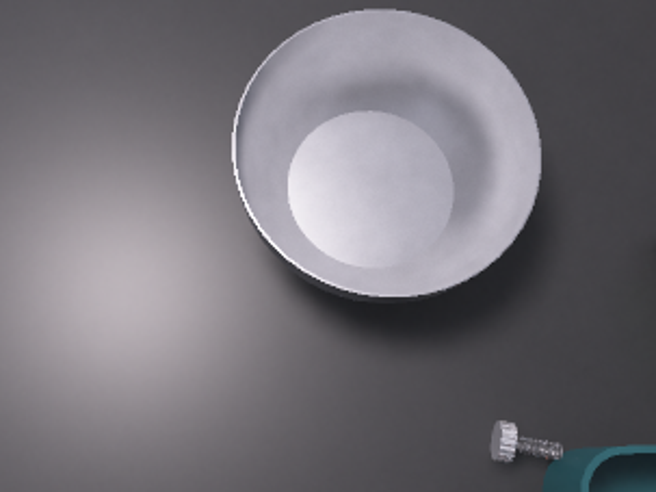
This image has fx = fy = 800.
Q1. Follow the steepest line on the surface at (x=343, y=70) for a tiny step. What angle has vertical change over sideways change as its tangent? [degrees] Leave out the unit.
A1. 57

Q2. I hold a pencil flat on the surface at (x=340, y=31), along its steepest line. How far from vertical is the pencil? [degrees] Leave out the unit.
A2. 5

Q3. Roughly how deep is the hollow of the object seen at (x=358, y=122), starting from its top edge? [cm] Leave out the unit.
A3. 6

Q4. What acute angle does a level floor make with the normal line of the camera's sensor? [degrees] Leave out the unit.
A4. 74

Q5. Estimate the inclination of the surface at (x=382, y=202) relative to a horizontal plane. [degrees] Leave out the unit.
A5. 0

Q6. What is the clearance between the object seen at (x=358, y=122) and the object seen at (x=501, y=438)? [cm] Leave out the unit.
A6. 7

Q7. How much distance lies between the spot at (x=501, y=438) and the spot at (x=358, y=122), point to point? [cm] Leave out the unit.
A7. 18

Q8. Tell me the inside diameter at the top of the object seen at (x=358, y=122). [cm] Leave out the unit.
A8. 14

